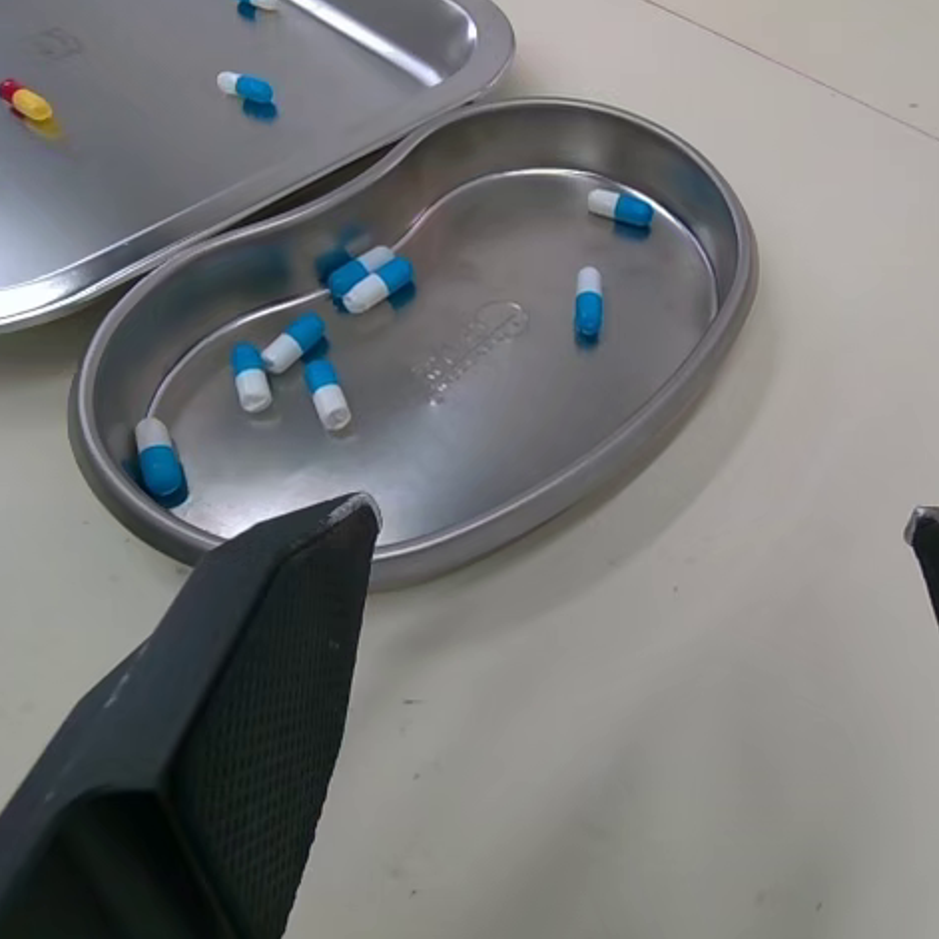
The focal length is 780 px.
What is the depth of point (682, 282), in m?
0.220
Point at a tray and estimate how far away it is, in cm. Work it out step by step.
Location: (493, 419)
Opposite edges: (116, 515), (734, 196)
Apparent size = √((734 - 116)² + (515 - 196)²) = 695 px
True size ≈ 17.1 cm
Depth = focal length × true size / apparent size = 780 × 17.1 / 695 = 19.2 cm
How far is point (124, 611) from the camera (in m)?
0.163
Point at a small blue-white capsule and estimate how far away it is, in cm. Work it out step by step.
Location: (306, 329)
Opposite edges: (266, 368), (320, 318)
Apparent size = √((320 - 266)² + (368 - 318)²) = 74 px
True size ≈ 2.0 cm
Depth = focal length × true size / apparent size = 780 × 2.0 / 74 = 21.1 cm
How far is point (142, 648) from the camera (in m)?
0.065
